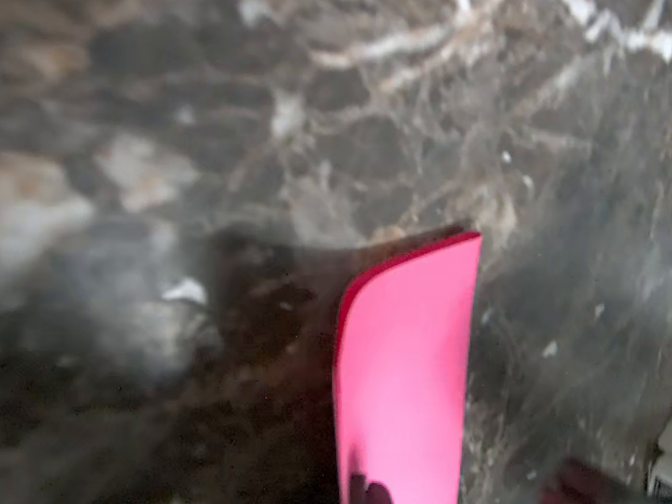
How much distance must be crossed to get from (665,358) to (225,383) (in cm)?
22.5

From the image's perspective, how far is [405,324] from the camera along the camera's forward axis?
9.9 cm

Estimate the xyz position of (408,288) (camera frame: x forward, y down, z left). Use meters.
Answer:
(0.097, 0.006, -0.013)

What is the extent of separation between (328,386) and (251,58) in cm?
5.3

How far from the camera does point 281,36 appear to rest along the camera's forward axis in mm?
68

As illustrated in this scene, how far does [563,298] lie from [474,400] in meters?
0.041

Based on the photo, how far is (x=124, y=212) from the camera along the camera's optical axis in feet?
0.204

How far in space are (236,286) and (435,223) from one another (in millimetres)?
42

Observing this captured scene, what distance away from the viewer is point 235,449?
0.084 meters

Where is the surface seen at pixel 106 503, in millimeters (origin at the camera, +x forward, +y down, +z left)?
(72, 30, 29)

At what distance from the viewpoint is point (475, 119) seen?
10.0 cm

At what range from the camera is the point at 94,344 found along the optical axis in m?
0.065

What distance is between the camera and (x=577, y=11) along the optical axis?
112mm

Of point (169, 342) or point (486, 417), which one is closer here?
point (169, 342)

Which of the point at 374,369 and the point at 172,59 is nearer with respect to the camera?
the point at 172,59

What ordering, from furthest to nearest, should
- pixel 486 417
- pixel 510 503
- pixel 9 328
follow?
1. pixel 510 503
2. pixel 486 417
3. pixel 9 328

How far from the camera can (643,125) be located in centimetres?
15.2
